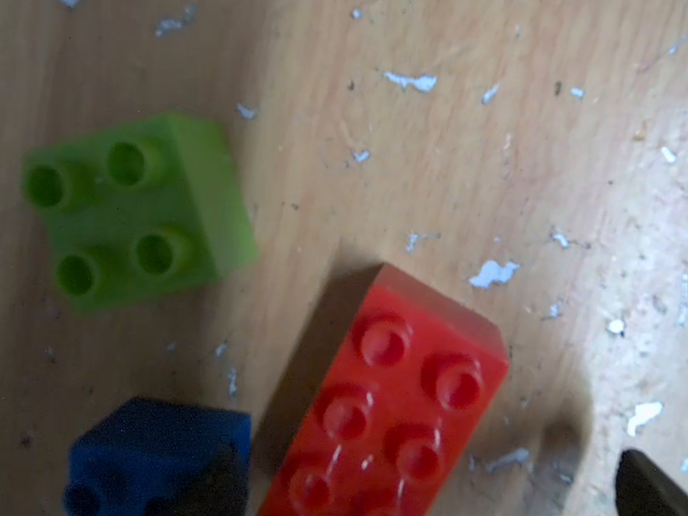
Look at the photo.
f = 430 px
What is the depth value of the red brick at pixel (x=376, y=437)?
(A) 3.6 in (B) 2.2 in

(A) 3.6 in

How far back from the lens is the dark blue brick at pixel (x=148, y=450)?
(A) 3.9 in (B) 2.3 in

(A) 3.9 in

What is the depth value of the spot at (x=140, y=248)?
(A) 3.5 in (B) 0.9 in (C) 0.5 in (D) 1.8 in

(A) 3.5 in

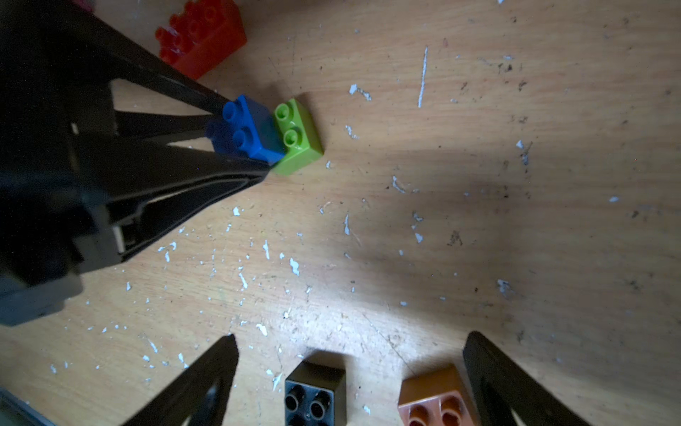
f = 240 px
What is the depth value of the orange brick at pixel (x=433, y=402)?
(A) 1.0 in (B) 4.4 in (C) 2.1 in (D) 0.5 in

(B) 4.4 in

How far back from the lens is the black brick at pixel (x=315, y=394)?
(A) 5.2 in (B) 8.2 in (C) 3.3 in (D) 13.0 in

(A) 5.2 in

What is the depth value of the spot at (x=338, y=284)?
(A) 10.3 in (B) 5.9 in (C) 3.4 in

(B) 5.9 in

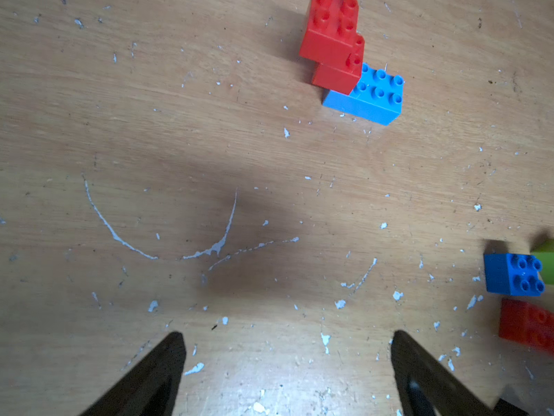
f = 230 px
What is the depth value of the light blue oblong brick at pixel (x=370, y=97)?
(A) 7.4 in (B) 15.2 in (C) 31.1 in

(A) 7.4 in

How far back from the lens is the spot at (x=422, y=53)?
(A) 9.2 in (B) 5.5 in (C) 15.4 in (D) 3.3 in

(A) 9.2 in

What is the depth value of the spot at (x=158, y=104)?
(A) 13.1 in (B) 6.8 in

(B) 6.8 in

